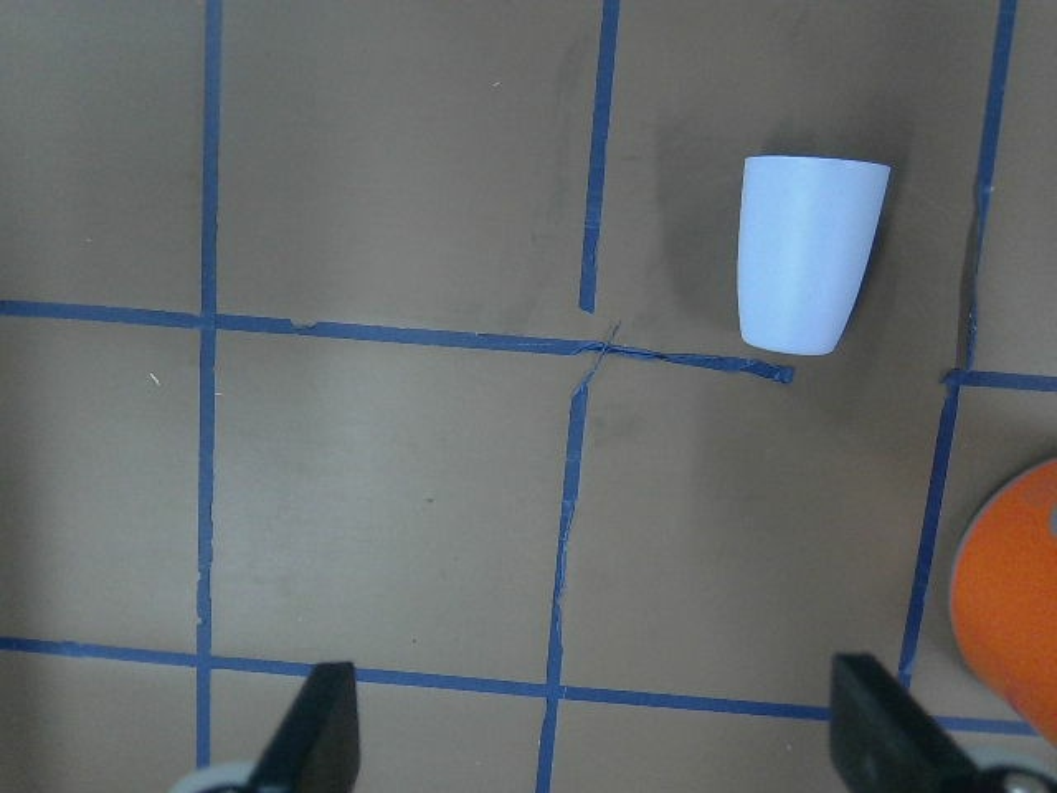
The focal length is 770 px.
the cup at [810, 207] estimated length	108 millimeters
